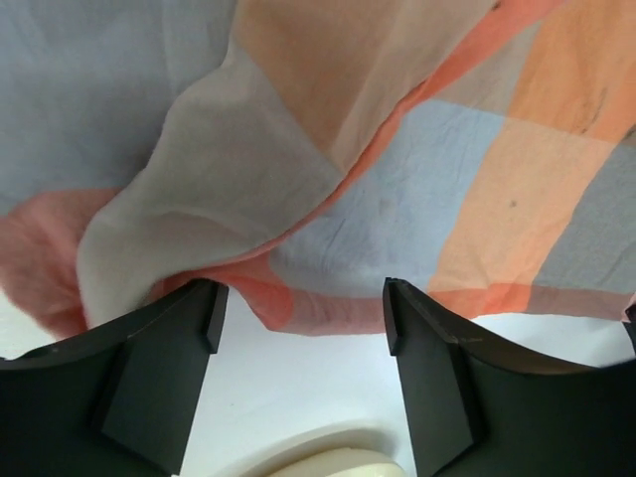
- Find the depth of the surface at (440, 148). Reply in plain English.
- In camera coordinates, the surface at (440, 148) has a depth of 6.8 in.
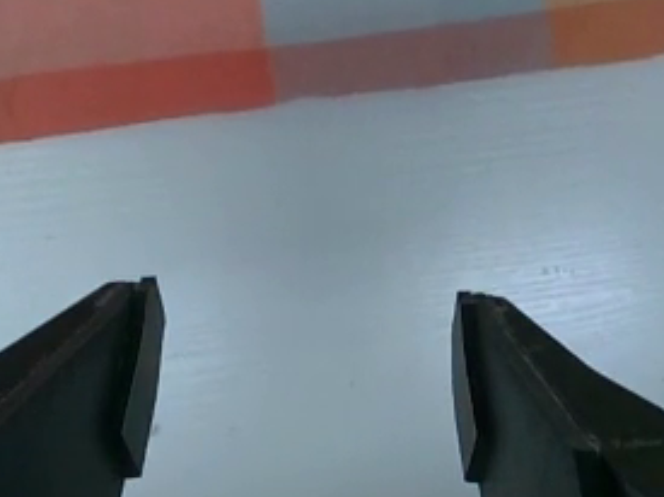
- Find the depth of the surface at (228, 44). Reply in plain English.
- In camera coordinates, the surface at (228, 44) has a depth of 12.8 in.
